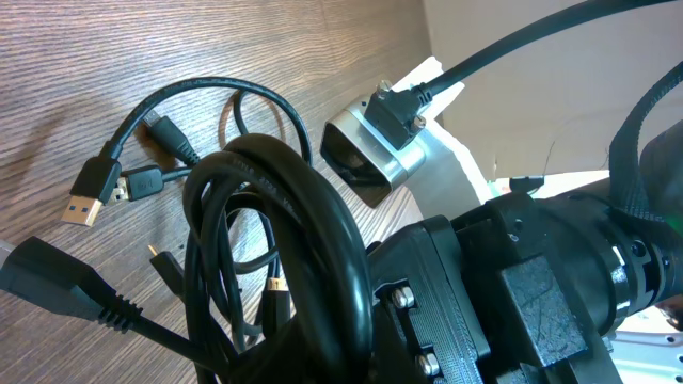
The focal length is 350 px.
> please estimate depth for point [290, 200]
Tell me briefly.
Around 77 mm.
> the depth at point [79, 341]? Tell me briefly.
Around 174 mm.
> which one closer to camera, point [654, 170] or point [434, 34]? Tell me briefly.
point [654, 170]
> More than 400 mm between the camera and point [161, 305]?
No.
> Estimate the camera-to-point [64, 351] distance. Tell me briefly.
It's about 169 mm away.
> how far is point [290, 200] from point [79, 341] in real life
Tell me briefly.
approx 173 mm
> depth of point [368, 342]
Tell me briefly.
68 mm from the camera.
